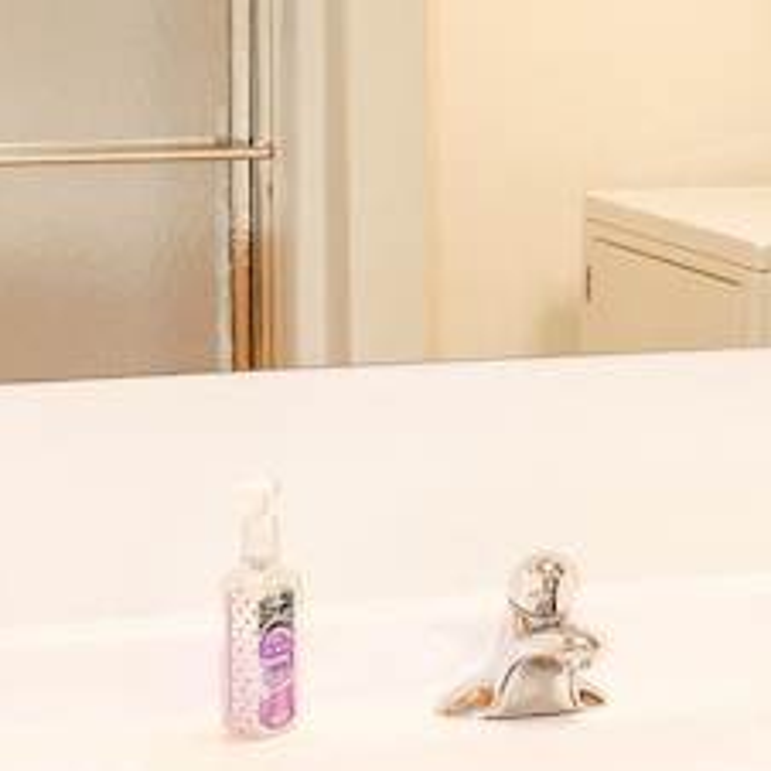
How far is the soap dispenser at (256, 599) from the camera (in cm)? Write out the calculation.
Opposite edges: (262, 488), (259, 741)
Real size ≈ 19.4 cm
Apparent size = √((262 - 259)² + (741 - 488)²) = 253 px
Focal length ≈ 2910 px
Distance from the camera = focal length × real size / apparent size = 2910 × 19.4 / 253 = 223.1 cm
